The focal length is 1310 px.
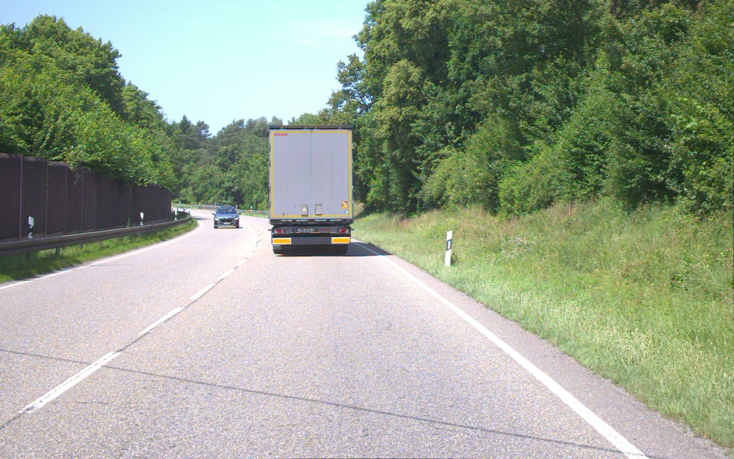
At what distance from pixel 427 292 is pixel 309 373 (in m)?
11.8

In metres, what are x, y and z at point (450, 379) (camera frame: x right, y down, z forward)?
(0.78, 1.38, 11.81)

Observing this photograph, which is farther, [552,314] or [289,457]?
[552,314]

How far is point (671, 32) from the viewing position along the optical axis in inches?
1236

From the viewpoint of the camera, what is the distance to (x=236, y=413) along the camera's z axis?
9.69 m

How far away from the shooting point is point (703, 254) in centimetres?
2305

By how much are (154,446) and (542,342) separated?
7.24 meters

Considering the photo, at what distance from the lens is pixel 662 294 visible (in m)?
20.3

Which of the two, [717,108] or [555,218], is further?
[555,218]

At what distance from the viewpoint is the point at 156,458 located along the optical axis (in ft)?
26.0

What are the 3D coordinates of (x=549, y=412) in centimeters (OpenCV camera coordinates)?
(138, 139, 981)

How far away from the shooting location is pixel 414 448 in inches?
328

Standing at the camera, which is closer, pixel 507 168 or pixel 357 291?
pixel 357 291

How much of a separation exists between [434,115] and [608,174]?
114 feet

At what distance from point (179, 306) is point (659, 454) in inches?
490

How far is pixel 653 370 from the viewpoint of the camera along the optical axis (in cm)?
1142

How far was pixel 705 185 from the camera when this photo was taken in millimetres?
27330

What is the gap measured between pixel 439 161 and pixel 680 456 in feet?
215

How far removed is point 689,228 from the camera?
86.9ft

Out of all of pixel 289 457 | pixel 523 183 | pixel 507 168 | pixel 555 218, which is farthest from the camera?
pixel 507 168

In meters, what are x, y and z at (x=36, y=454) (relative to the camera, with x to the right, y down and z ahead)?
(-2.06, 1.43, 8.20)

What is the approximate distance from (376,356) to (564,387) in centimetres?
277

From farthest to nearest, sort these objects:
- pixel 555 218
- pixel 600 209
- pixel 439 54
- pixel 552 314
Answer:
pixel 439 54 → pixel 555 218 → pixel 600 209 → pixel 552 314
